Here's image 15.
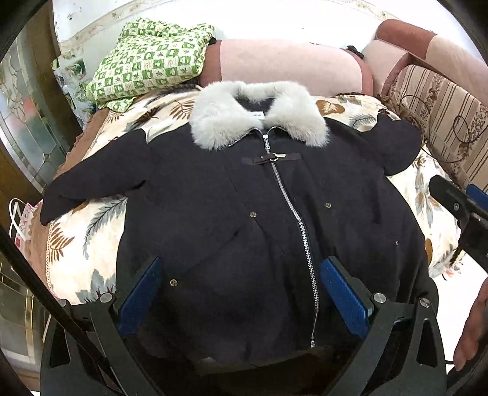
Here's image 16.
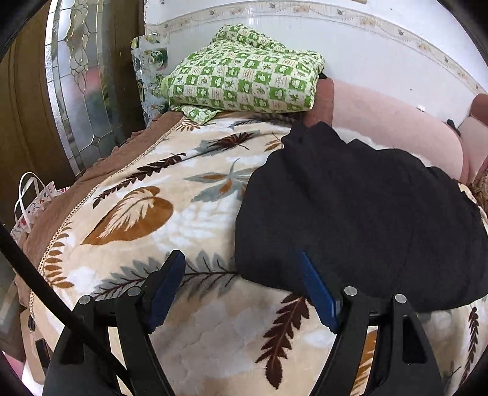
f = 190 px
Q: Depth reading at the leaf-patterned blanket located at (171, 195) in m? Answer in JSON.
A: {"value_m": 0.287}
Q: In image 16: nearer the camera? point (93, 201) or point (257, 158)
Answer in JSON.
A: {"value": "point (93, 201)"}
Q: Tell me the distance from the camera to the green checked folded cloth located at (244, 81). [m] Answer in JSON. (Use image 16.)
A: {"value_m": 0.446}
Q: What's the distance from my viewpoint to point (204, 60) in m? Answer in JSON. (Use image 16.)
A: {"value_m": 0.490}
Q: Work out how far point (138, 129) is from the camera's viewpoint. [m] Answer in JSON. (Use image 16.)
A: {"value_m": 0.854}
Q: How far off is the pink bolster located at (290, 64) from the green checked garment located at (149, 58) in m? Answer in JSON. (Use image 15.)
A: {"value_m": 0.532}
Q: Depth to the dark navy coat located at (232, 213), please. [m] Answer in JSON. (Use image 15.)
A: {"value_m": 0.277}
